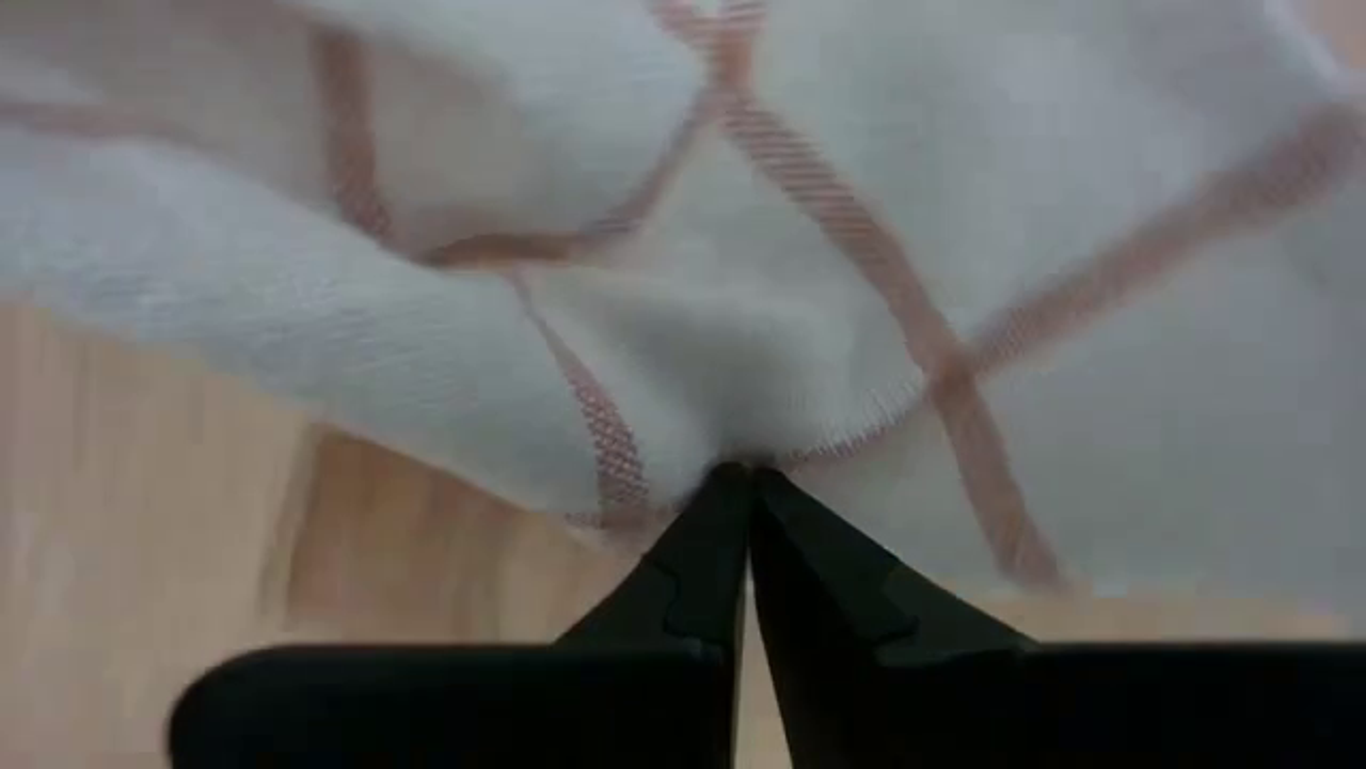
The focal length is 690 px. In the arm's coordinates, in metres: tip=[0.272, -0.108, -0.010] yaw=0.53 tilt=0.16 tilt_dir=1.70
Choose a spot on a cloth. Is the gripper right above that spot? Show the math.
Cloth: pixel (726, 381)
Going straight down, the gripper lands at: (750, 505)
Error right in the picture ~ -0.004 m
Error up in the picture ~ 0.021 m
Picture right, in the arm's axes = (cos(yaw), sin(yaw)) = (cos(0.53), sin(0.53)) = (0.863, 0.506)
Picture up, in the arm's axes = (-sin(yaw), cos(yaw)) = (-0.506, 0.863)
Move = error right * picture right + error up * picture up = -0.004 * (0.863, 0.506) + 0.021 * (-0.506, 0.863) = (-0.014, 0.016) m
New position = tip + move = (0.272, -0.108) + (-0.014, 0.016) = (0.258, -0.092) m
Distance to move = sqrt((-0.014)**2 + 0.016**2) = 0.021 m
Lined up (within 0.02 m)? 0.021 >= 0.02, so no
